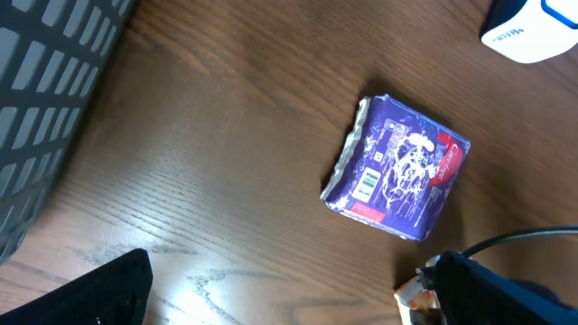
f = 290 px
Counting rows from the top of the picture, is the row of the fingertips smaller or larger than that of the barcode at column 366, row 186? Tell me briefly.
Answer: The row number is larger for the fingertips.
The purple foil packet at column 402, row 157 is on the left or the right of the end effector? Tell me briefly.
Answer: Easy: right.
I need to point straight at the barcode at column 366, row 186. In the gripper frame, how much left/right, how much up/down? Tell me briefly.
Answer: Go 3.0 inches to the right and 3.1 inches down.
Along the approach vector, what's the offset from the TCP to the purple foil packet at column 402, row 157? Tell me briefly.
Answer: Looks like 7.9 inches.
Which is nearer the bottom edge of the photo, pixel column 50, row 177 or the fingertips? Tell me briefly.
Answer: The fingertips are nearer the bottom of the photo than pixel column 50, row 177.
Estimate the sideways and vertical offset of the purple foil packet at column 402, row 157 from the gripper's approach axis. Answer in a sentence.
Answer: It's 4.5 inches to the right and 2.1 inches down in the gripper's frame.
